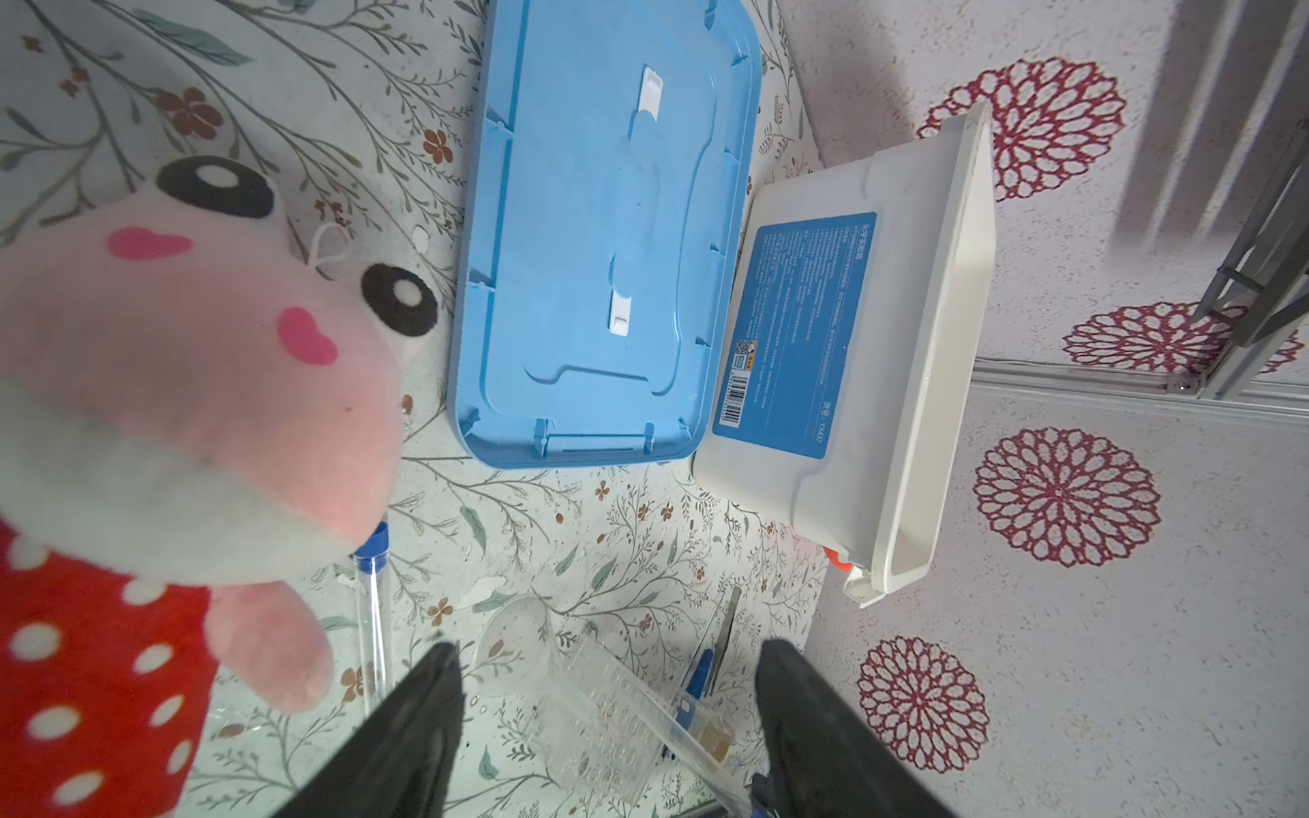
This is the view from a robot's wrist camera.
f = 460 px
Raising the minimum range of a depth filter until one of the pink plush or the blue lid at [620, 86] is dropped, which goes first?
A) the pink plush
B) the blue lid
A)
Scanning the photo bottom row first and moving up, which gets encountered earlier, the blue lid or the pink plush?
A) the pink plush
B) the blue lid
A)
Is it true or false that the blue lid lies on the side of the pink plush opposite the left?
A) true
B) false
A)
Suppose the pink plush is dragged straight away from the blue lid. Which way does it move in the camera's view, left or right?
A) left
B) right
A)
If the camera moved only as far as the blue lid is away, would it still fall short of the pink plush?
A) no
B) yes
A)
